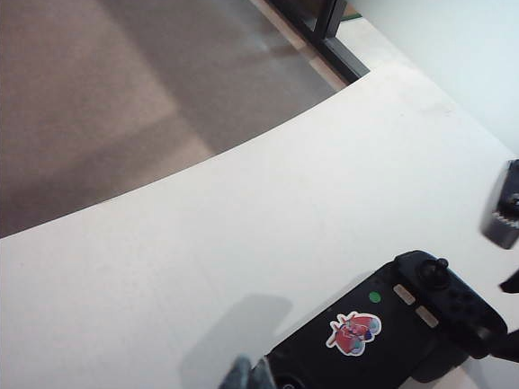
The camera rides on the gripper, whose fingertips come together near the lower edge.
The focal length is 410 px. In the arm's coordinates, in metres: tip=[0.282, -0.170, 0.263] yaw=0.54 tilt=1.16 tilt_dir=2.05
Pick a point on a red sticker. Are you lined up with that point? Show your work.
Red sticker: pixel (356, 328)
Spot straight below the gripper: below the image
Error right in the image ≈ 0.098 m
Error up in the image ≈ 0.101 m
Image right, in the arm's axes = (cos(yaw), sin(yaw)) = (cos(0.54), sin(0.54)) = (0.858, 0.514)
Image up, in the arm's axes = (-sin(yaw), cos(yaw)) = (-0.514, 0.858)
Move = error right · image right + error up · image up = 0.098 · (0.858, 0.514) + 0.101 · (-0.514, 0.858) = (0.032, 0.137) m
New position = tip + move = (0.282, -0.170) + (0.032, 0.137) = (0.314, -0.033) m
Length of the move = √(0.032² + 0.137²) = 0.141 m
Lined up (within 0.02 m)? 0.141 ≥ 0.02, so no
